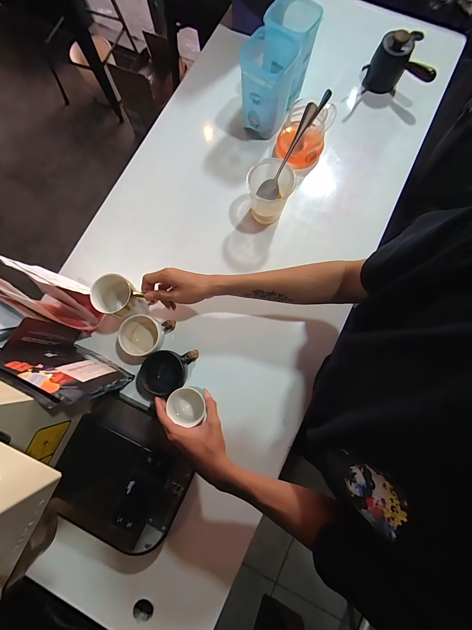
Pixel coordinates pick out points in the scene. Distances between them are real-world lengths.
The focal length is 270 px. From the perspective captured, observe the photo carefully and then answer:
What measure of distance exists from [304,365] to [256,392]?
10.8cm

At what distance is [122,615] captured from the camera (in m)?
0.45

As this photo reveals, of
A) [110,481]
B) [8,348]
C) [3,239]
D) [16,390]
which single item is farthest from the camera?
[3,239]

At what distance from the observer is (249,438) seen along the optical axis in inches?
19.78

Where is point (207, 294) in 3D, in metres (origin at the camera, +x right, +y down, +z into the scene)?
(-0.049, -0.036, 0.470)

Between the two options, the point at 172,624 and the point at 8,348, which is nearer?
the point at 8,348

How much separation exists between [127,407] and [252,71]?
65.0 cm

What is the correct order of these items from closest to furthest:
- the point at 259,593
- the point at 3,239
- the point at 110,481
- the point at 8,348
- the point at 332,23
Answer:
the point at 8,348 → the point at 110,481 → the point at 332,23 → the point at 259,593 → the point at 3,239

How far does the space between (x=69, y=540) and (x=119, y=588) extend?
0.383ft

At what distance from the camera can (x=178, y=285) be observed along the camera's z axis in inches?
18.33

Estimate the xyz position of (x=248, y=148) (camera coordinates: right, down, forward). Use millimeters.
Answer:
(28, -379, 619)

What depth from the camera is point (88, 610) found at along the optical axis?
454 mm

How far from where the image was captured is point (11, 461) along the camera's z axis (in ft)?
0.70

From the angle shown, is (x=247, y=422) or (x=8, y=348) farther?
(x=247, y=422)

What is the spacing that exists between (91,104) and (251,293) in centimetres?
183.7

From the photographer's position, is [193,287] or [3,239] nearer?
[193,287]

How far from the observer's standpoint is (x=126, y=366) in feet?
1.76

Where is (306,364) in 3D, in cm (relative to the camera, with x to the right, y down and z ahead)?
(13.6, 9.6, 52.9)

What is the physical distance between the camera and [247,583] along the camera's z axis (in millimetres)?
1164

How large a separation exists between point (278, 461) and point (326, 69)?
121.3 cm

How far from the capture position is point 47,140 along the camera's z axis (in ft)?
5.47

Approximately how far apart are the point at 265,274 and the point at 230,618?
1.48 metres

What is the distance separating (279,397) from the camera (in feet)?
1.72
